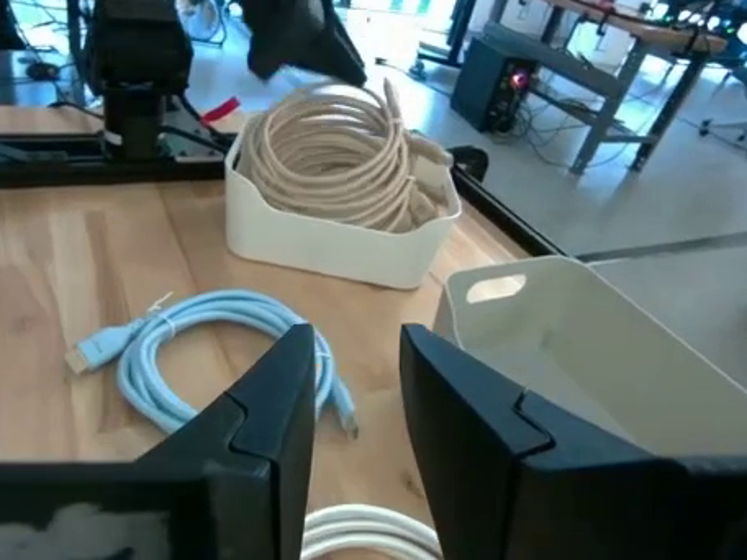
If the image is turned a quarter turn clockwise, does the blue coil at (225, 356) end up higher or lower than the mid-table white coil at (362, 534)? higher
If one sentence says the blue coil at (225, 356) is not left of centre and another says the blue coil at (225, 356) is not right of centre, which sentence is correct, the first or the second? the second
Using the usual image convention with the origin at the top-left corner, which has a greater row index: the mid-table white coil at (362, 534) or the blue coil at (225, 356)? the mid-table white coil
